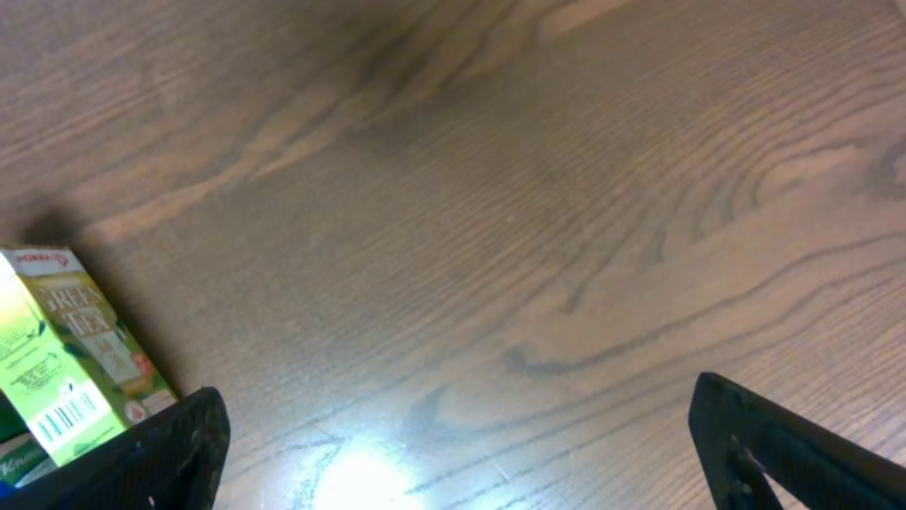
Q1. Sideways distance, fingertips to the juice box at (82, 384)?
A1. Left: 7.5in.

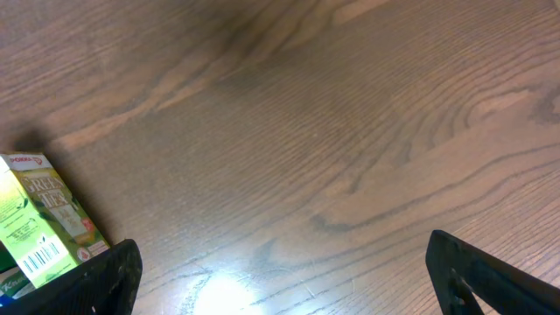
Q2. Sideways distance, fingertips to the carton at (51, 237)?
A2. Left: 7.5in.

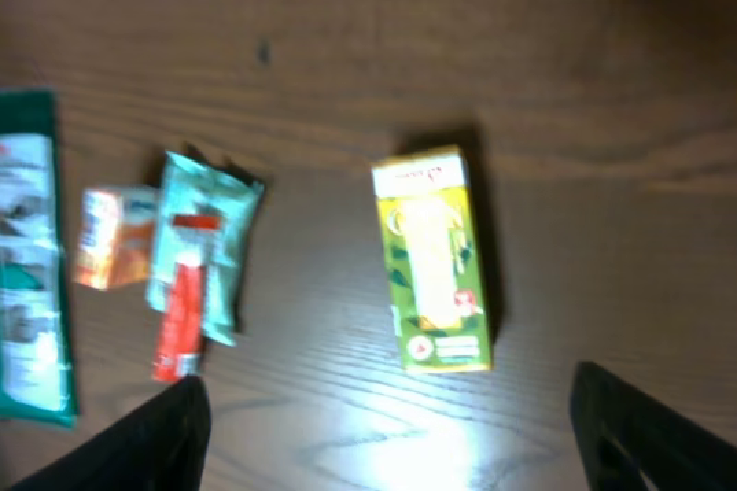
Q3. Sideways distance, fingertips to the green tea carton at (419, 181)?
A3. Right: 0.9in.

